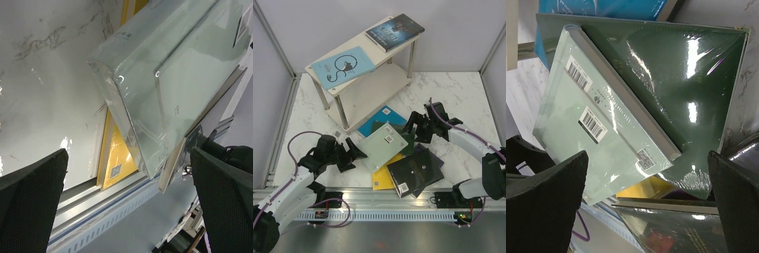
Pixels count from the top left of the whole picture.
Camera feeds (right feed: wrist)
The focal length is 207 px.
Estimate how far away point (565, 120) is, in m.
0.238
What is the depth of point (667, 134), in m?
0.184
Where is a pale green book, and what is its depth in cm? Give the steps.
Position in the image: (587, 132)
Opposite edges: (550, 72), (637, 182)
Size in the image = sqrt((637 - 550)**2 + (182 - 72)**2) = 140 px
True size ~ 14.7 cm
Distance = focal length * true size / size in the image = 207 * 14.7 / 140 = 21.7 cm
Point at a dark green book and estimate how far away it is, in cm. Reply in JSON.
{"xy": [681, 90], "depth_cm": 15.6}
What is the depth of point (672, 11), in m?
0.175
